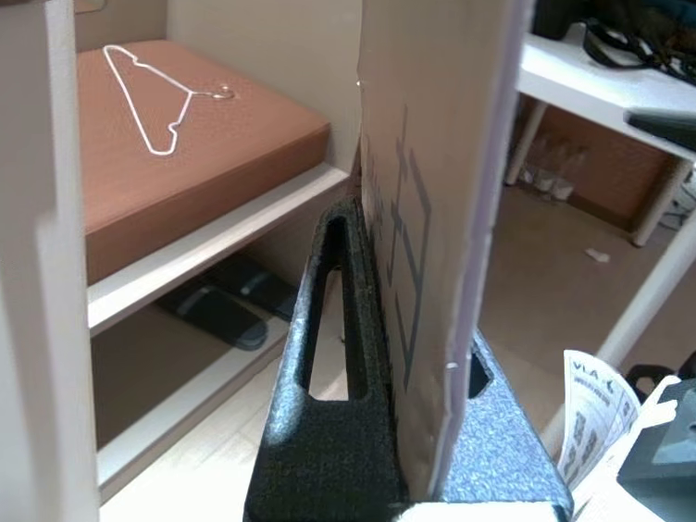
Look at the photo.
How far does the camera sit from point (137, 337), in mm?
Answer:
1140 millimetres, roughly.
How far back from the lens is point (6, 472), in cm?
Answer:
53.1 centimetres, roughly.
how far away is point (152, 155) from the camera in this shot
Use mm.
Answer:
Point (152, 155) sits about 837 millimetres away.
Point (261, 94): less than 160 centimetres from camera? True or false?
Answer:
True.
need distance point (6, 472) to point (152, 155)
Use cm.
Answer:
My estimate is 46.1 centimetres.
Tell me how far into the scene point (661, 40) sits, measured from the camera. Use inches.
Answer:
Its depth is about 38.8 inches.
